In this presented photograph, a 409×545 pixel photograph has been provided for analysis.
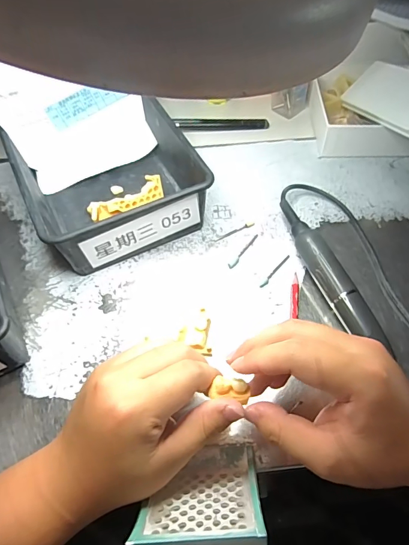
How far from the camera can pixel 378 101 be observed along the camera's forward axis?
441 millimetres

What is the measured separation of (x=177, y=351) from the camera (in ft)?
0.813

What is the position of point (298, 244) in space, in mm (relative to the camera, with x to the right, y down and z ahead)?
(90, -26, 369)

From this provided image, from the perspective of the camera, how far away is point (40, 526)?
0.216m

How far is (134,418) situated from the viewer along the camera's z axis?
212mm

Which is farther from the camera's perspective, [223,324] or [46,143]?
[46,143]

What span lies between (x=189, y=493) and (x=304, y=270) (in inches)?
8.73

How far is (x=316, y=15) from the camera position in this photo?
0.143 metres

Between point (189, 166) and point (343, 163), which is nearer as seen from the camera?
point (189, 166)

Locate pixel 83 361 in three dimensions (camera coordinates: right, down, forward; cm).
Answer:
(-10.3, 7.7, 33.5)

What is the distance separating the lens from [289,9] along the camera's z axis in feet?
0.462

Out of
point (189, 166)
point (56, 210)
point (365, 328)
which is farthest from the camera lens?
point (56, 210)

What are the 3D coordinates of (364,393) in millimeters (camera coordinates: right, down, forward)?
(85, 64, 194)

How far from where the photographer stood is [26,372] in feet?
1.086

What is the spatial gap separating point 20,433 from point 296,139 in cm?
43.0

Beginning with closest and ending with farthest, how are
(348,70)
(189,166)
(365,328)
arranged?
(365,328) → (189,166) → (348,70)

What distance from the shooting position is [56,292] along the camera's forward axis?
1.236 feet

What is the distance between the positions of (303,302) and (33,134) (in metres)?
0.327

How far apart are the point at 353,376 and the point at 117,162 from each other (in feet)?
1.225

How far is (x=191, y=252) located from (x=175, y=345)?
0.159m

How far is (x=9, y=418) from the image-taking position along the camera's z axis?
310 millimetres

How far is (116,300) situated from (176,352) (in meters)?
0.140
